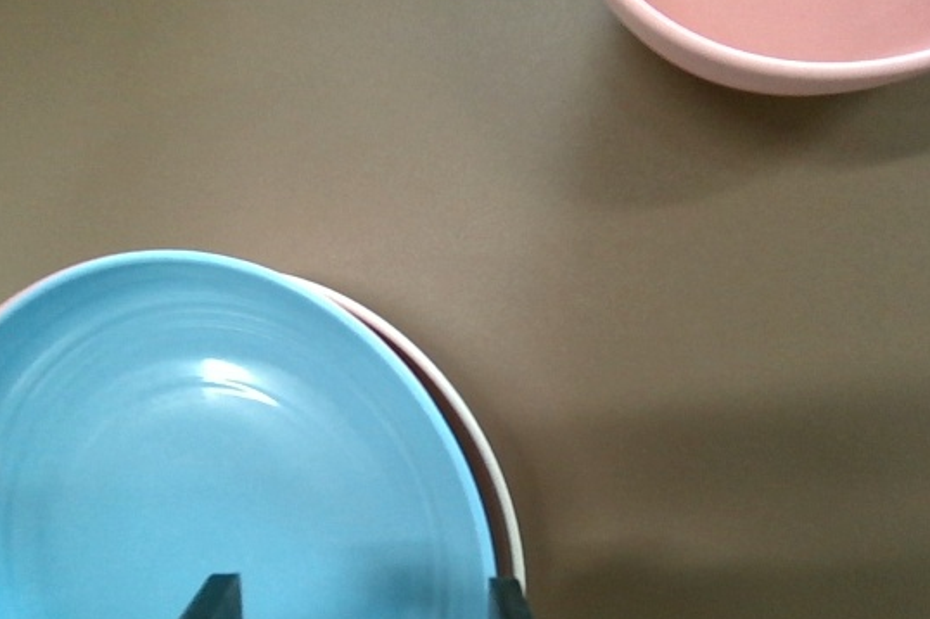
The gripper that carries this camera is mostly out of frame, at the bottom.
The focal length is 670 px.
the pink bowl seen at (x=790, y=11) horizontal side vs hand	right
the blue plate seen at (x=184, y=469) distance (gripper tips)	0.096 m
Wrist-cam up/down from the tool axis toward the pink bowl seen at (x=790, y=11)	up
forward gap from fingertips along the approach axis to the pink plate seen at (x=484, y=450)	0.045 m
